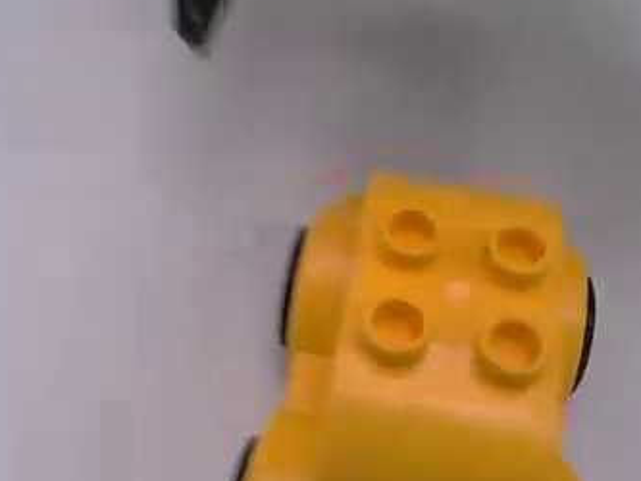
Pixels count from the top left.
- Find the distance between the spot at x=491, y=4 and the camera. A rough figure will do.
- 24 centimetres
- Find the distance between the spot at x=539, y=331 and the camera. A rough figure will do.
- 11 centimetres
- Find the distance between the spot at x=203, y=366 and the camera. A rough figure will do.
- 17 centimetres
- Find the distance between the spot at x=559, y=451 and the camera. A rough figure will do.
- 10 centimetres
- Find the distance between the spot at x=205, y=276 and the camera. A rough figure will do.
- 18 centimetres
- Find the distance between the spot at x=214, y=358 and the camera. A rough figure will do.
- 17 centimetres
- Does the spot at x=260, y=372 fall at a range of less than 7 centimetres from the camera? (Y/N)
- N
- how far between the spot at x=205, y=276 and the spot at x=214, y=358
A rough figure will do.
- 2 centimetres
